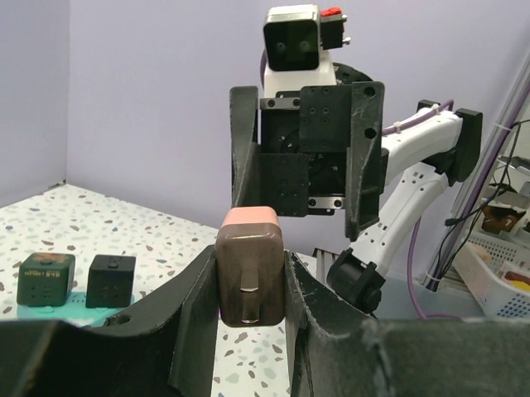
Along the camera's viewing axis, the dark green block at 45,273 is 422 millimeters out.
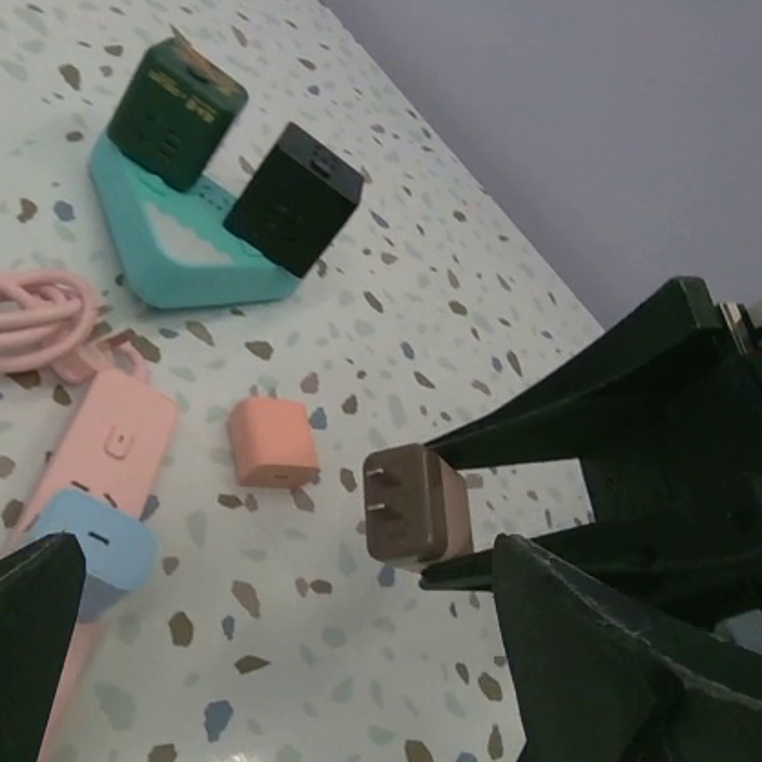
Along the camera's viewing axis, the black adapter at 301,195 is 403 millimeters out.
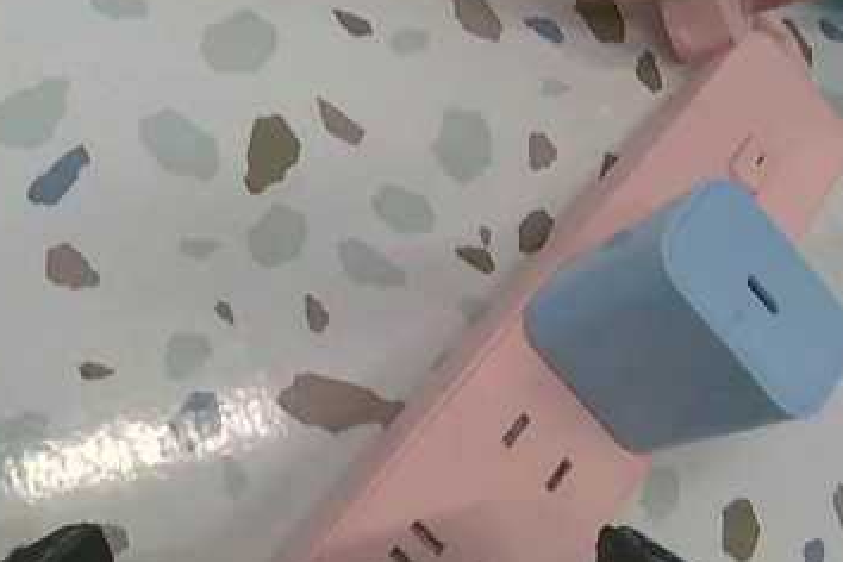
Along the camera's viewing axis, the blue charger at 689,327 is 155 millimeters out.
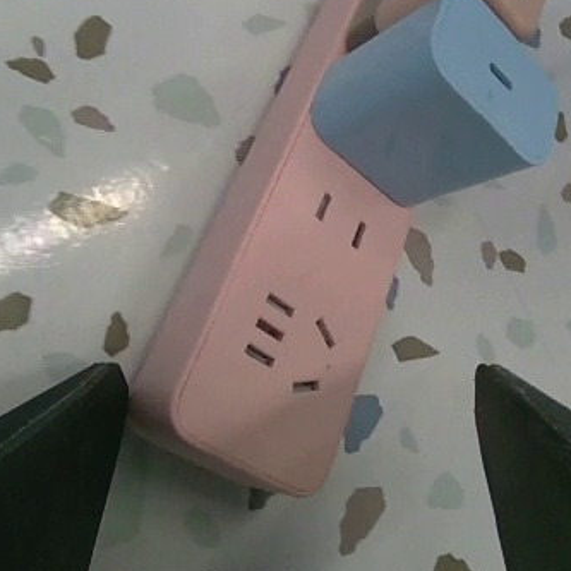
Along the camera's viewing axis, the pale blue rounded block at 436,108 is 146 millimeters out.
